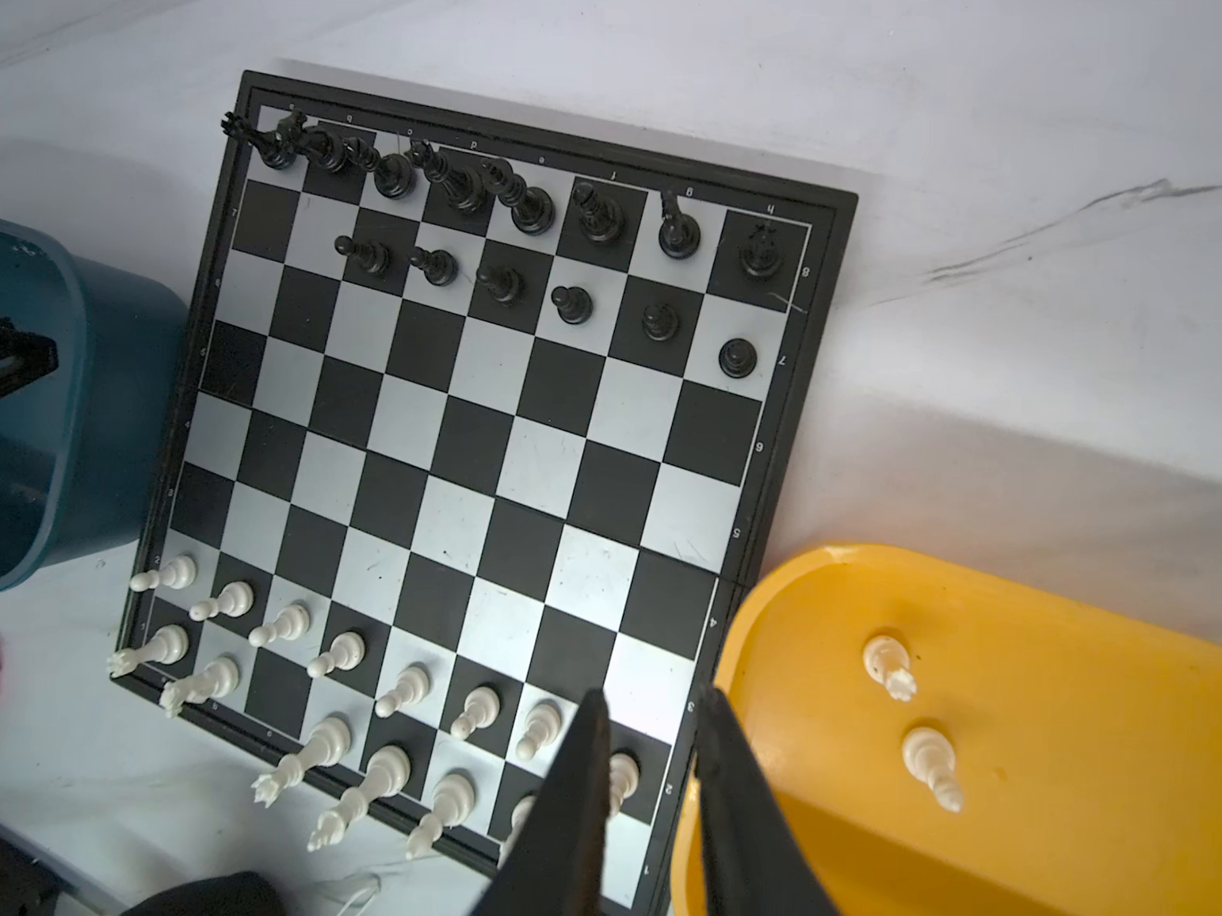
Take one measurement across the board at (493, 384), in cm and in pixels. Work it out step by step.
Real span ≈ 31.5 cm
Opposite edges: (394, 825), (551, 131)
Apparent span = √((551 − 394)² + (825 − 131)²) = 712 px
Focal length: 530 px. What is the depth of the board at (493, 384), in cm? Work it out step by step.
Depth = focal length × real span ÷ apparent span = 530 × 31.5 ÷ 712 = 23.4 cm
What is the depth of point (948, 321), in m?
0.229
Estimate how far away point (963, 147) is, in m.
0.229
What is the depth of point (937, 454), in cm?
22.9
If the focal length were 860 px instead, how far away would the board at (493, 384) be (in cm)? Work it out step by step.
Depth = focal length × real span ÷ apparent span = 860 × 31.5 ÷ 712 = 38.0 cm
